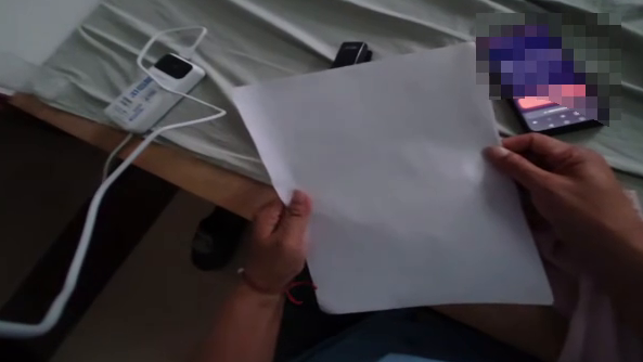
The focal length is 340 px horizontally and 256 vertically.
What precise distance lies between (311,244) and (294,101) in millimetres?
181

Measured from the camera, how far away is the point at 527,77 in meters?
0.323

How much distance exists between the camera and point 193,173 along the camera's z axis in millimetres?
453

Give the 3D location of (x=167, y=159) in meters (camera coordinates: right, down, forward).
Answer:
(-0.203, -0.040, 0.472)

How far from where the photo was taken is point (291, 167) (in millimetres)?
313

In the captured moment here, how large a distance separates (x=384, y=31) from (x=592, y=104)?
26.0 cm

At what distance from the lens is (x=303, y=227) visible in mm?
319

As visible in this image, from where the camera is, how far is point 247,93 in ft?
0.932

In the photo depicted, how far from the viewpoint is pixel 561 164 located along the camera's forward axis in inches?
9.87

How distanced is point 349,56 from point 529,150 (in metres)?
0.233

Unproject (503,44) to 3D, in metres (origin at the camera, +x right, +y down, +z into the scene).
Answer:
(0.196, -0.193, 0.325)

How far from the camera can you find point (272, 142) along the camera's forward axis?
301 millimetres

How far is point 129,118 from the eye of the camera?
475mm

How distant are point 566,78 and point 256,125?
1.026ft

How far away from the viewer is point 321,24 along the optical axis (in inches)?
16.69

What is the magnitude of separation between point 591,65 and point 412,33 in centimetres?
20.1

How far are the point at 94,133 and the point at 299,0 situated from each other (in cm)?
41.2

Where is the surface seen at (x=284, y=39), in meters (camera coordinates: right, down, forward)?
(-0.053, -0.258, 0.446)
